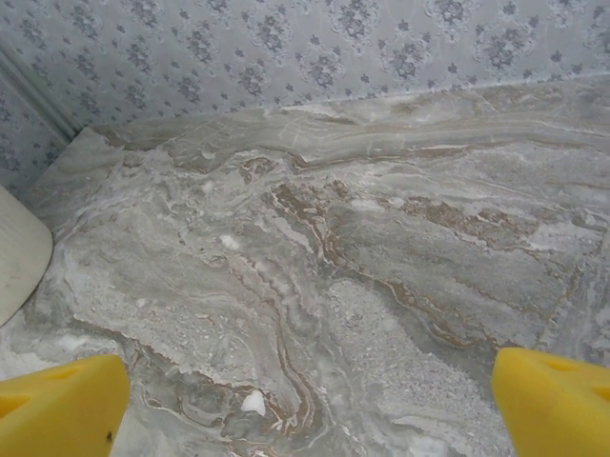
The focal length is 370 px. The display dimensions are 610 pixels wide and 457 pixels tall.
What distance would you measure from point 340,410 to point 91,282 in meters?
0.332

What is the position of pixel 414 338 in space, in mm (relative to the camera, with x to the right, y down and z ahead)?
(86, 88, 296)

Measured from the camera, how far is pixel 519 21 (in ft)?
1.380

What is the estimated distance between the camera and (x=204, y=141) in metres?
0.565

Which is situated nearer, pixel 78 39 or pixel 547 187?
pixel 547 187

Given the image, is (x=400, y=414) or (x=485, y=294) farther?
(x=485, y=294)

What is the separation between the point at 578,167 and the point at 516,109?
0.106 metres

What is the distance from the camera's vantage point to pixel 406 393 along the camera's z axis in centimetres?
27.2

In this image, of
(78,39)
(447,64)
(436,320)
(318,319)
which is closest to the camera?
(436,320)

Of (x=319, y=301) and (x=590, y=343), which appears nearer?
(x=590, y=343)

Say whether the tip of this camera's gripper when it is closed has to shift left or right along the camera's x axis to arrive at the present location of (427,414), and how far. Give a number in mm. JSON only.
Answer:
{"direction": "right", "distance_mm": 84}

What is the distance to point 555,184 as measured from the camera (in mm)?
348

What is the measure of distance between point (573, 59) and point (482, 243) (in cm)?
28.8

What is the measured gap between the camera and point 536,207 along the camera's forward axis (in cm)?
33.9

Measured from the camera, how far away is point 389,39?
0.472 m

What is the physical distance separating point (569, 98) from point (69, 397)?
0.514 m

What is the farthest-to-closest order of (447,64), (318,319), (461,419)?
(447,64) → (318,319) → (461,419)

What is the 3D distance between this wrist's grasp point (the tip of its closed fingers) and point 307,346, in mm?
233

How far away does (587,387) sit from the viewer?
0.069 m

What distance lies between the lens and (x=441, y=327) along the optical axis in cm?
29.5

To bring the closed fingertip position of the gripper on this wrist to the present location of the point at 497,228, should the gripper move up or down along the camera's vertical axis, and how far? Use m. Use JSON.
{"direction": "up", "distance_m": 0.035}

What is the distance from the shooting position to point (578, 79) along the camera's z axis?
0.426 metres

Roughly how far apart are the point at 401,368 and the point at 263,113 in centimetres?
42.4

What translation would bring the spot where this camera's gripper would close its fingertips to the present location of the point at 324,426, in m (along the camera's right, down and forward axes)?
(0.012, 0.111, 0.181)

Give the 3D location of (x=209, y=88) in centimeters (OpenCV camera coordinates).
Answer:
(-15.7, -22.8, 59.9)

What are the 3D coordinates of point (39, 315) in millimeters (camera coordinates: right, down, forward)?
(-310, 101, 428)

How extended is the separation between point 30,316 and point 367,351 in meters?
0.395
